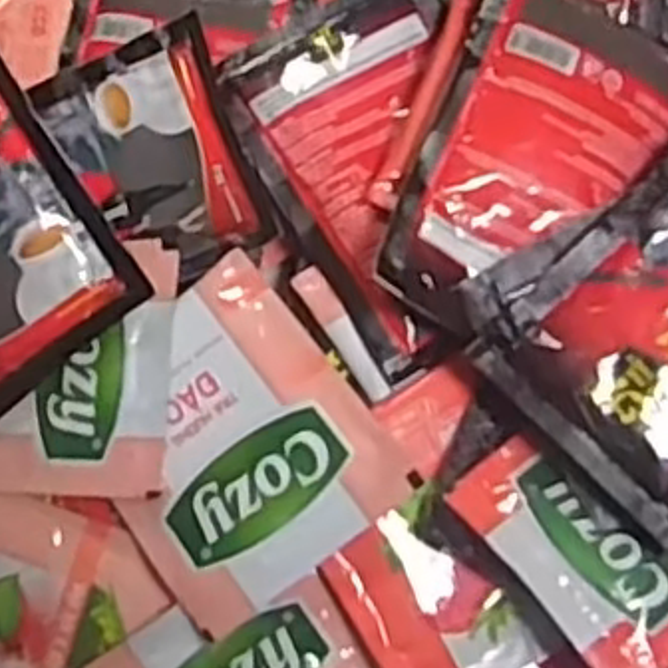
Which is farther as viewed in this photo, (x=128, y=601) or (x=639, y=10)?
(x=639, y=10)

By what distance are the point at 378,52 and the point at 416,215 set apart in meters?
0.054

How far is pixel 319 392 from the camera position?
0.283 meters

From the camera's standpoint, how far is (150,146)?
0.979 ft

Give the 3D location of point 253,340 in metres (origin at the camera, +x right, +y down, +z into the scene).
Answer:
(-0.020, 0.002, 0.287)

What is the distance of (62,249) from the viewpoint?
289mm

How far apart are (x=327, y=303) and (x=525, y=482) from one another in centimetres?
6.7

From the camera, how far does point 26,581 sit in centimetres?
28.3

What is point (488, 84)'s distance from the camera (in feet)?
0.987

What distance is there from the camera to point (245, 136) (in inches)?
11.92

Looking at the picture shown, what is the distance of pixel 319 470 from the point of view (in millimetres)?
279

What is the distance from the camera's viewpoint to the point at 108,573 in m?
0.285

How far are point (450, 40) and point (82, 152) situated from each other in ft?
0.328

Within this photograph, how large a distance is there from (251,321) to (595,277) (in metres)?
0.083

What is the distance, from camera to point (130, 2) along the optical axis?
31.8cm

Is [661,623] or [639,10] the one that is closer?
[661,623]

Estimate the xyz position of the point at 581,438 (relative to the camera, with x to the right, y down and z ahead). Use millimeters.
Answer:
(58, 25, 281)

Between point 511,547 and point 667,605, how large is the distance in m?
0.039

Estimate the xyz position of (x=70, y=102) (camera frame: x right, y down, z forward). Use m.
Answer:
(-0.070, -0.062, 0.305)

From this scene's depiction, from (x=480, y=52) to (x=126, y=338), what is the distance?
11.6 centimetres
